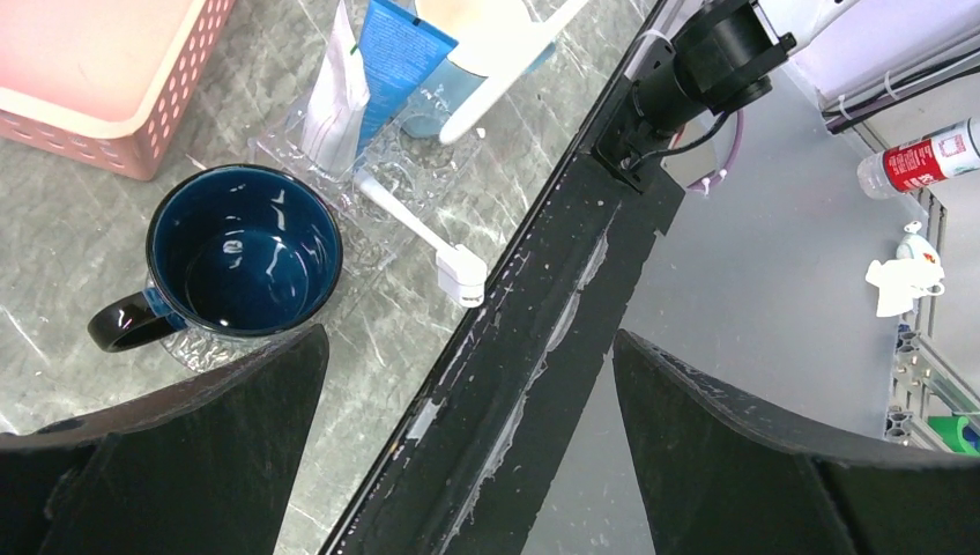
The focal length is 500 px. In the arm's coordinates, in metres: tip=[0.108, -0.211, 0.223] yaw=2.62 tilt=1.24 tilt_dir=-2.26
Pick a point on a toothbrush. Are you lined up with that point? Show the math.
Toothbrush: at (460, 268)
Going straight down, the gripper lands at: (340, 393)
Gap right in the picture ≈ 0.025 m
Gap up in the picture ≈ 0.047 m
Picture right, in the arm's axes = (cos(yaw), sin(yaw)) = (cos(2.62), sin(2.62)) = (-0.867, 0.498)
Picture up, in the arm's axes = (-sin(yaw), cos(yaw)) = (-0.498, -0.867)
Move = gap right × picture right + gap up × picture up = 0.025 × (-0.867, 0.498) + 0.047 × (-0.498, -0.867) = (-0.045, -0.028) m
Target = tip + move = (0.108, -0.211) + (-0.045, -0.028) = (0.063, -0.239) m
Length of the move = √((-0.045)² + (-0.028)²) = 0.053 m
Lined up (within 0.02 m)? 0.053 ≥ 0.02, so no
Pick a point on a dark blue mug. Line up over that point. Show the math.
Dark blue mug: at (243, 236)
Going straight down, the gripper lands at: (340, 393)
Gap right in the picture ≈ -0.072 m
Gap up in the picture ≈ 0.088 m
Picture right, in the arm's axes = (cos(yaw), sin(yaw)) = (cos(2.62), sin(2.62)) = (-0.867, 0.498)
Picture up, in the arm's axes = (-sin(yaw), cos(yaw)) = (-0.498, -0.867)
Move = gap right × picture right + gap up × picture up = -0.072 × (-0.867, 0.498) + 0.088 × (-0.498, -0.867) = (0.019, -0.112) m
Target = tip + move = (0.108, -0.211) + (0.019, -0.112) = (0.127, -0.323) m
Length of the move = √(0.019² + (-0.112)²) = 0.114 m
Lined up before moving (within 0.02 m)? 0.114 ≥ 0.02, so no
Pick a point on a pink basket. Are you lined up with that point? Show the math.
Pink basket: at (103, 58)
Going straight down, the gripper lands at: (340, 393)
Gap right in the picture ≈ -0.170 m
Gap up in the picture ≈ 0.199 m
Picture right, in the arm's axes = (cos(yaw), sin(yaw)) = (cos(2.62), sin(2.62)) = (-0.867, 0.498)
Picture up, in the arm's axes = (-sin(yaw), cos(yaw)) = (-0.498, -0.867)
Move = gap right × picture right + gap up × picture up = -0.170 × (-0.867, 0.498) + 0.199 × (-0.498, -0.867) = (0.048, -0.257) m
Target = tip + move = (0.108, -0.211) + (0.048, -0.257) = (0.156, -0.468) m
Length of the move = √(0.048² + (-0.257)²) = 0.261 m
Lined up (within 0.02 m)? 0.261 ≥ 0.02, so no
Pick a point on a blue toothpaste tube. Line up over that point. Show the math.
Blue toothpaste tube: at (406, 46)
Going straight down, the gripper lands at: (340, 393)
Gap right in the picture ≈ -0.008 m (measured in the arm's xy plane; from this camera angle, the point appears right of the landing spot)
Gap up in the picture ≈ 0.161 m
Picture right, in the arm's axes = (cos(yaw), sin(yaw)) = (cos(2.62), sin(2.62)) = (-0.867, 0.498)
Picture up, in the arm's axes = (-sin(yaw), cos(yaw)) = (-0.498, -0.867)
Move = gap right × picture right + gap up × picture up = -0.008 × (-0.867, 0.498) + 0.161 × (-0.498, -0.867) = (-0.073, -0.144) m
Target = tip + move = (0.108, -0.211) + (-0.073, -0.144) = (0.035, -0.355) m
Length of the move = √((-0.073)² + (-0.144)²) = 0.161 m
Lined up before moving (within 0.02 m)? 0.161 ≥ 0.02, so no
